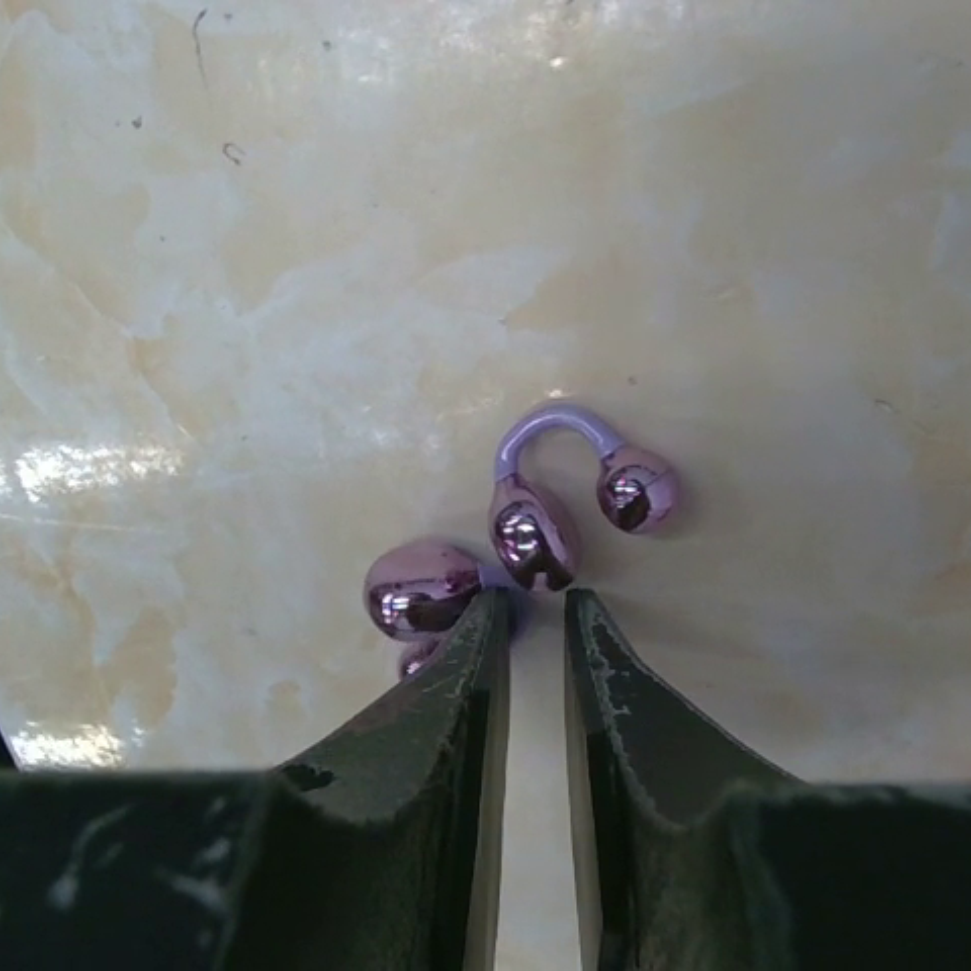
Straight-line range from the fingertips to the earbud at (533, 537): 0.6 inches.
